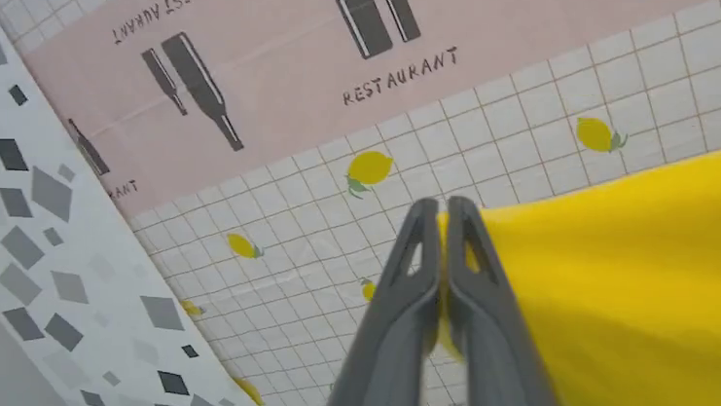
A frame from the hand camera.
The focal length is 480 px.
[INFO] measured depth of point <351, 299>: 812 mm
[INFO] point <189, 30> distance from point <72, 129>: 297 mm
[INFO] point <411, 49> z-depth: 604 mm
